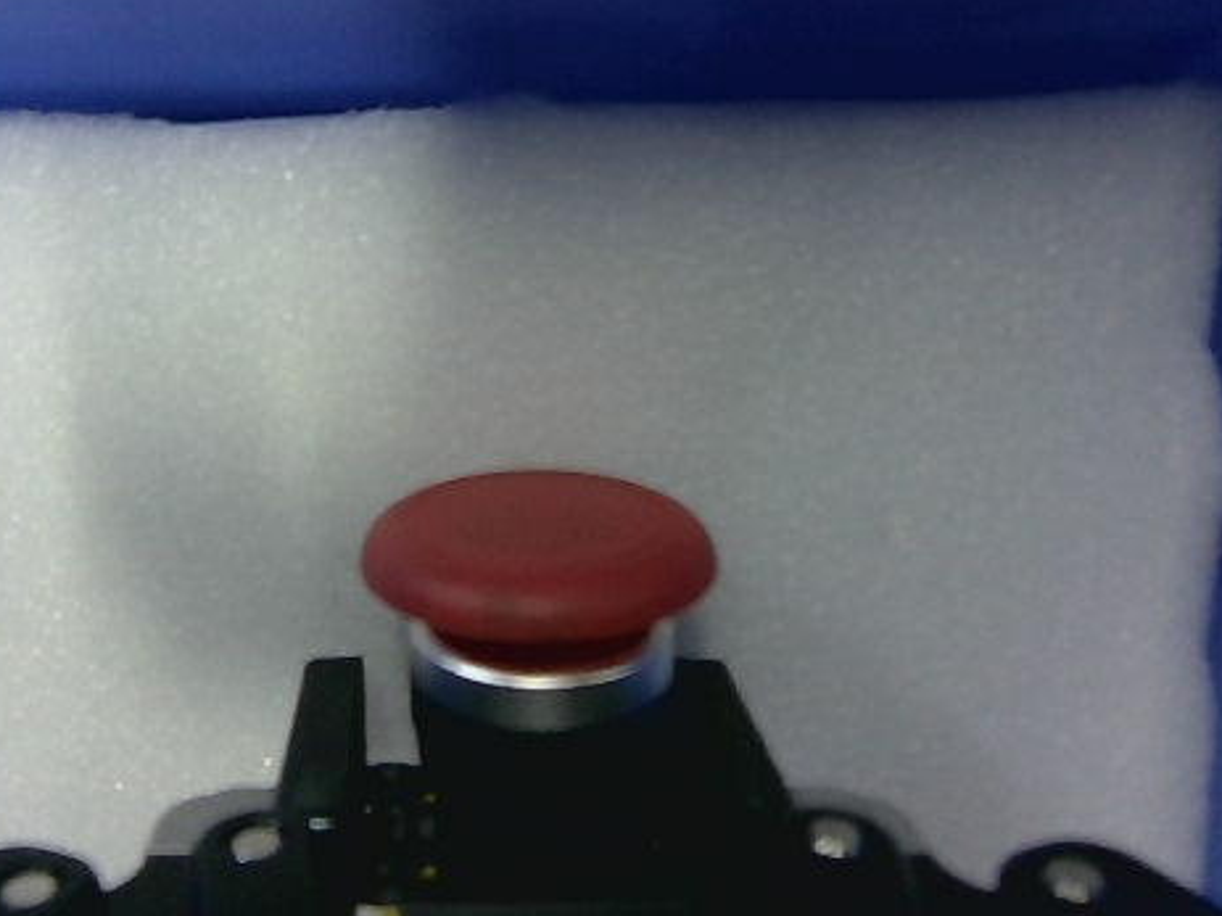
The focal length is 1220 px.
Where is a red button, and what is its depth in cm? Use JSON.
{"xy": [539, 560], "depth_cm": 13.5}
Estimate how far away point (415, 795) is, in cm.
12.3
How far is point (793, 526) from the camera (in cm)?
15.7
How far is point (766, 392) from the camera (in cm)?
15.5
